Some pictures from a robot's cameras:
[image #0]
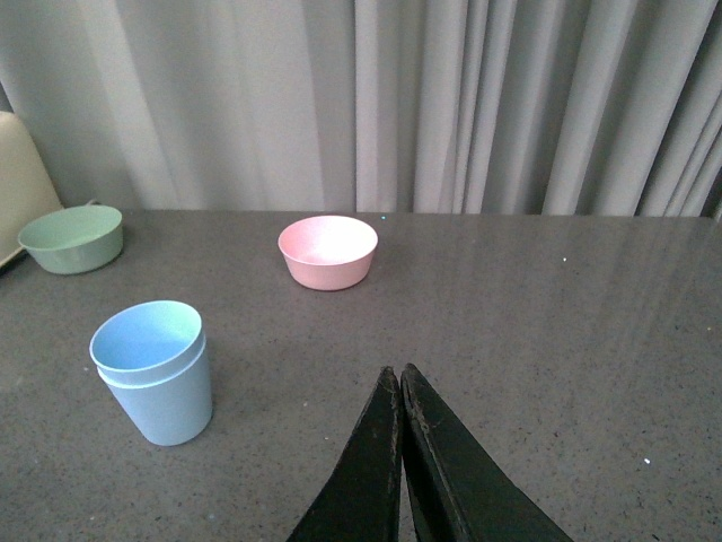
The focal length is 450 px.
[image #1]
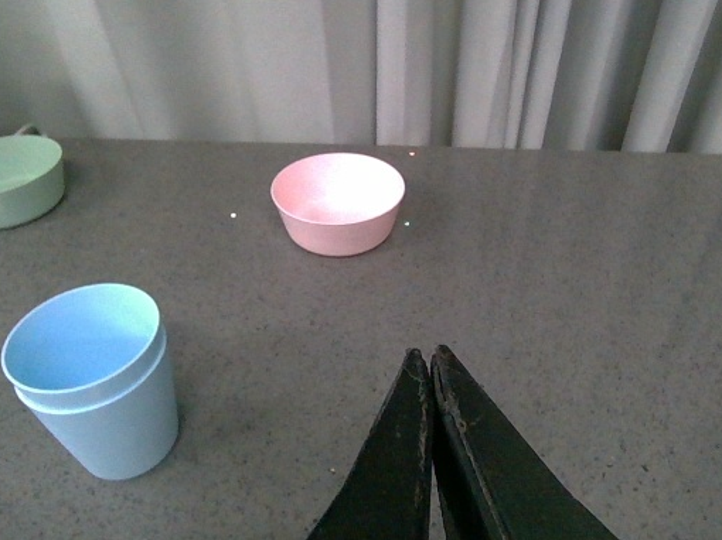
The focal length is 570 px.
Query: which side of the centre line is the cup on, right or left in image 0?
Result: left
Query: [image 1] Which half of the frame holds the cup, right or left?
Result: left
